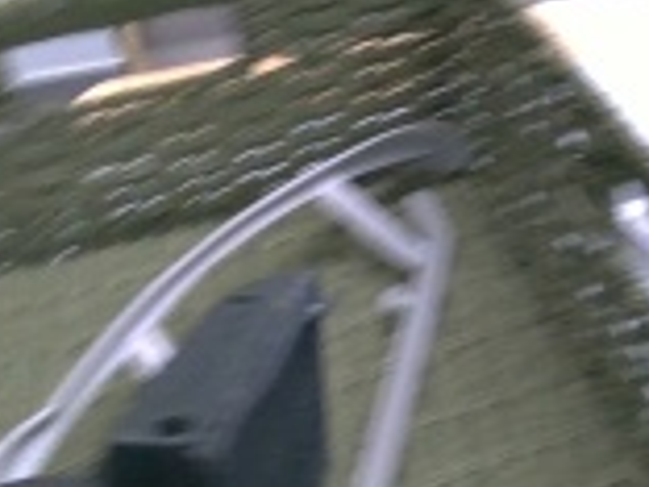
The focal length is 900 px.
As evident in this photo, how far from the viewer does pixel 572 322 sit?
313 millimetres

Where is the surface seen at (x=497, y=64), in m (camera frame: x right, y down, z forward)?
(0.062, -0.064, 0.319)

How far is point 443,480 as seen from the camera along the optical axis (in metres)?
0.29

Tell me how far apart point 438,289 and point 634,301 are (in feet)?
0.31

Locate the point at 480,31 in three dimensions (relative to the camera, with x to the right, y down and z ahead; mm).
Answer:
(58, -78, 328)

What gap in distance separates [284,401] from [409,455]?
21.9 cm

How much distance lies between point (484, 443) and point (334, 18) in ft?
0.56

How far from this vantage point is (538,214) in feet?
1.05

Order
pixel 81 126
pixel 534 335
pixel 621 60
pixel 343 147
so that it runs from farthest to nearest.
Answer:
pixel 621 60
pixel 343 147
pixel 81 126
pixel 534 335

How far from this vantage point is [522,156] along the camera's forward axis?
32.2cm

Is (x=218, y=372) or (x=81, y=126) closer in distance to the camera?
(x=218, y=372)

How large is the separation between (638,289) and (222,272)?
0.17 metres

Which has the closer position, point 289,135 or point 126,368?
point 126,368

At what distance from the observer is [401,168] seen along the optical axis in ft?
1.29

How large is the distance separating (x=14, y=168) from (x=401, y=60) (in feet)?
0.50

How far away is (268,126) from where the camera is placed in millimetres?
376

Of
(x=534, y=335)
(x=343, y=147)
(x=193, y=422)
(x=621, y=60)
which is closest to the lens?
(x=193, y=422)

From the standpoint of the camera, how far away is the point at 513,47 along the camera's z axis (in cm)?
30.0

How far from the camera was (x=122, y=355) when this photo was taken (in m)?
0.33

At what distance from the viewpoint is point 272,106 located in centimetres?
37.2

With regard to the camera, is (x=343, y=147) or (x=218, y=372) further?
(x=343, y=147)

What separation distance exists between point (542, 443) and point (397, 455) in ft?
0.16

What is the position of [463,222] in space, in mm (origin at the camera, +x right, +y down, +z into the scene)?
(59, -9, 374)
